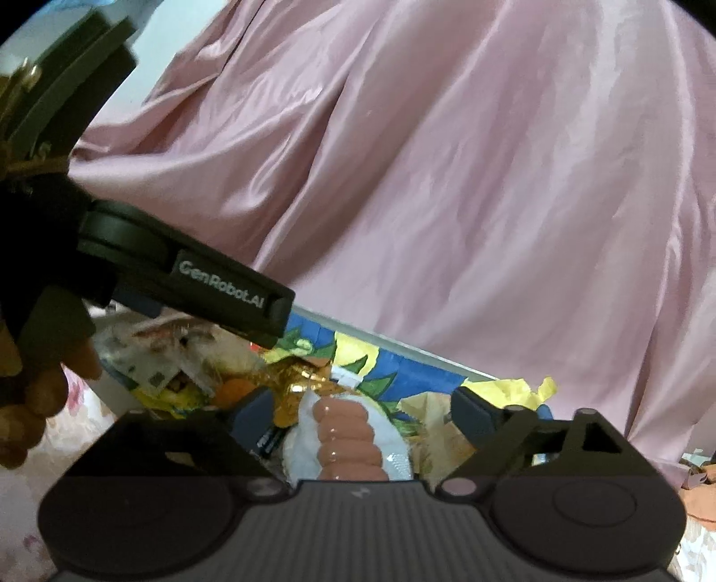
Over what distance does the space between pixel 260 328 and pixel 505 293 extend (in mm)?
339

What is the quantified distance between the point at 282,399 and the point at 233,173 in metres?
0.267

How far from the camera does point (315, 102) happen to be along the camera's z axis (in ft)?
1.144

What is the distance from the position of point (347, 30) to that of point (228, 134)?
0.794 ft

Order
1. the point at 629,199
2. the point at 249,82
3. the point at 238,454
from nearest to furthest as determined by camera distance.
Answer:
the point at 238,454
the point at 629,199
the point at 249,82

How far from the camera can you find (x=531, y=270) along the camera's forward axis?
366 mm

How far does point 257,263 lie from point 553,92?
44.9 cm

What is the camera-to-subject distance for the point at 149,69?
0.686 meters

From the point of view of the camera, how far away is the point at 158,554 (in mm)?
33

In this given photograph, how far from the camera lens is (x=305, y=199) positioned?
0.363 metres

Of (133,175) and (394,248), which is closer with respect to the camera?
(133,175)

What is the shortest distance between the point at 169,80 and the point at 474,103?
44.9cm

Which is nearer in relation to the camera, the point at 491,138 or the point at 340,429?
the point at 340,429

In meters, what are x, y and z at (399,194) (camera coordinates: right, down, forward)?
(0.052, -0.163, 0.446)

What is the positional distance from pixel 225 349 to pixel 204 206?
196 mm

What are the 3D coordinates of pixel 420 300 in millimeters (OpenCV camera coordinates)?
(75, -12, 428)

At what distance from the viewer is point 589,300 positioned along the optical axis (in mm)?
363

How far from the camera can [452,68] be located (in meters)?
0.394

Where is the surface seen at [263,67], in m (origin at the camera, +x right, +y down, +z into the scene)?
(-0.150, -0.364, 0.384)

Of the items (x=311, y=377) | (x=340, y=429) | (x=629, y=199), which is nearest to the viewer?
(x=340, y=429)

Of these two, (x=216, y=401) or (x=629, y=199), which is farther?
(x=629, y=199)

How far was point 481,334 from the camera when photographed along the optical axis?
407mm

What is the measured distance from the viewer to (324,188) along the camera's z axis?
0.374 meters
